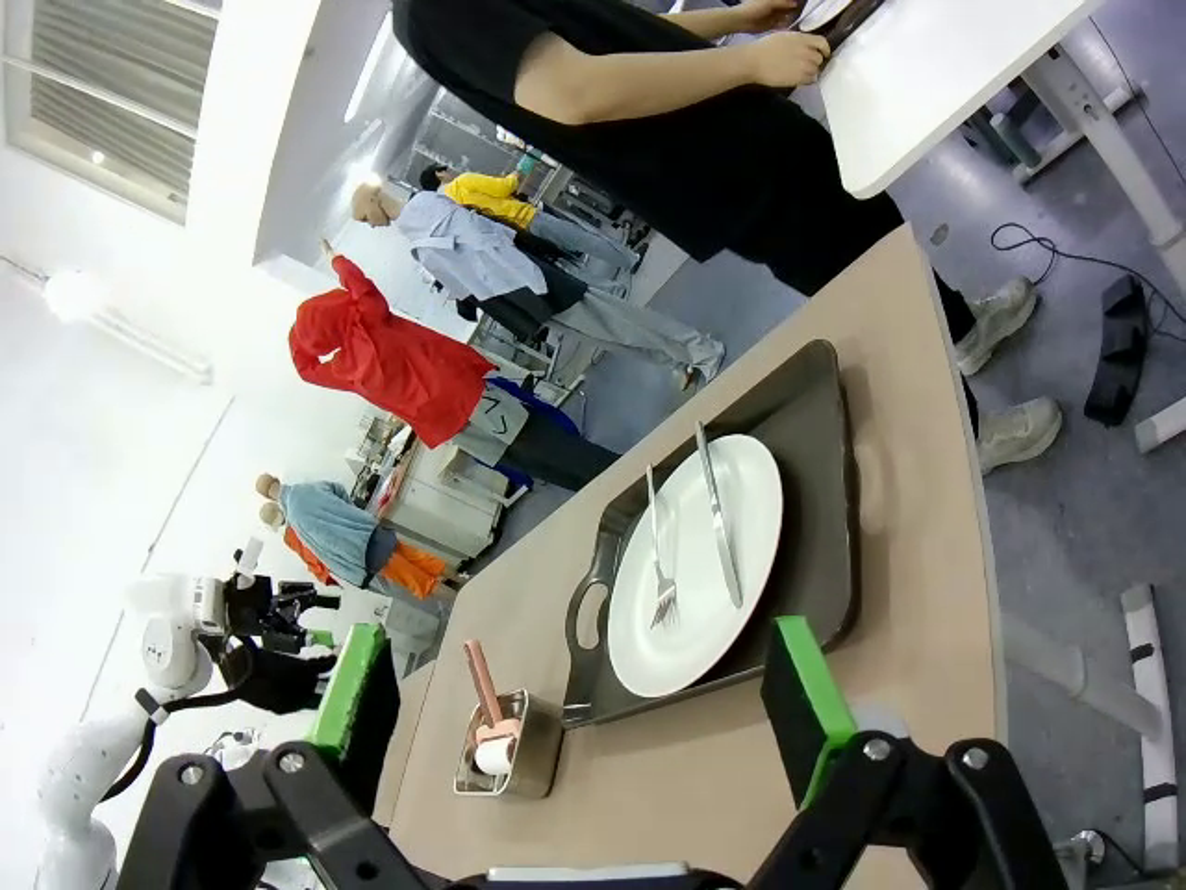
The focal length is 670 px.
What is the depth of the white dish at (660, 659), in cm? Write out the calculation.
Actual span ≈ 25.3 cm
Edge pixels: (632, 692), (757, 442)
Apparent span = √((757 - 632)² + (692 - 442)²) = 280 px
Depth = focal length · actual span / apparent span = 670 · 25.3 / 280 = 60.5 cm
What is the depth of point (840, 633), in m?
0.41
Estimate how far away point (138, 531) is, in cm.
400.9
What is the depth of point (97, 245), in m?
4.00
